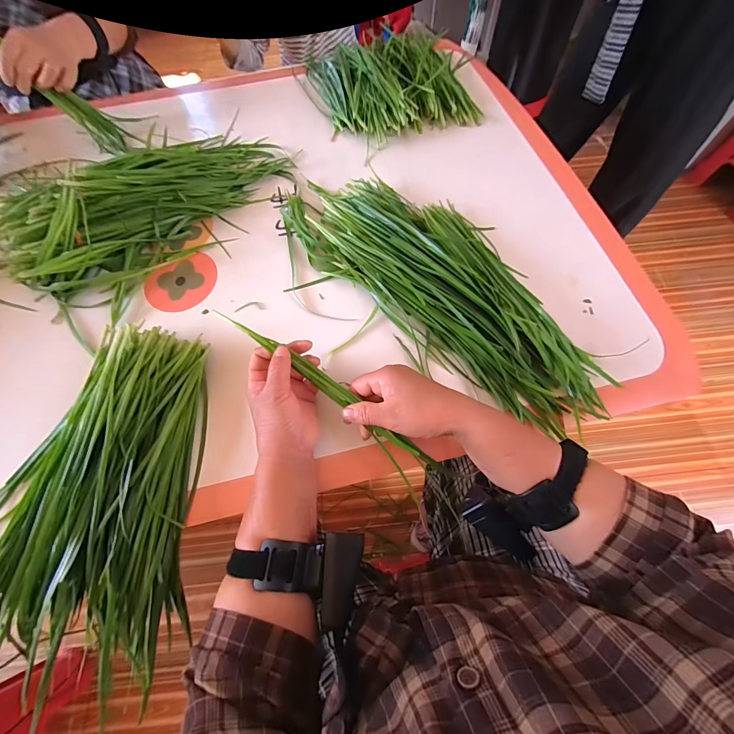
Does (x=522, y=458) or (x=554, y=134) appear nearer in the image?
(x=522, y=458)

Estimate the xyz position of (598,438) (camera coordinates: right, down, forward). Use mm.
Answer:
(754, 231, 1096)

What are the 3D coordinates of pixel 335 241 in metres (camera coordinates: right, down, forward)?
(-0.041, -0.160, 0.431)

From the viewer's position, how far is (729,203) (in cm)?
129.4

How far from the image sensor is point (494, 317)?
0.376 meters

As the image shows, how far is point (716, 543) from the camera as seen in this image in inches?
9.26

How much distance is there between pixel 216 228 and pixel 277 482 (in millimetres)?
379

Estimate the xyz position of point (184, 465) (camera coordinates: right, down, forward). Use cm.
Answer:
(-18.9, 10.2, 34.9)

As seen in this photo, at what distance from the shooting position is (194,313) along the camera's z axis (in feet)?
1.397

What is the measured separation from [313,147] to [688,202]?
1.652m

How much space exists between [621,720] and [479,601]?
0.385ft

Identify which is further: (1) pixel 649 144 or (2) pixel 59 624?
(1) pixel 649 144

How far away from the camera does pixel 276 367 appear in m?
0.320

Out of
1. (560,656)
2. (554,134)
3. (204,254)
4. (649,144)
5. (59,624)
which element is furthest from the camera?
(554,134)

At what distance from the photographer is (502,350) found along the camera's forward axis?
373mm

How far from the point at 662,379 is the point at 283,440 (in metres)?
0.469

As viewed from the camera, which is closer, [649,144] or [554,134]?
[649,144]

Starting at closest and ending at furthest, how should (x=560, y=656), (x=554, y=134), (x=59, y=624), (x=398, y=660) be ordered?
(x=560, y=656), (x=398, y=660), (x=59, y=624), (x=554, y=134)

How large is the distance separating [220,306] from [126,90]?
2.313 feet

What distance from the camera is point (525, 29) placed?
128.8 cm

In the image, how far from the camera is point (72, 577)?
30.7 centimetres

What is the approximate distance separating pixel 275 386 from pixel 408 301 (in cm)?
18.9

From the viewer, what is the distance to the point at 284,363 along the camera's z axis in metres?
0.324
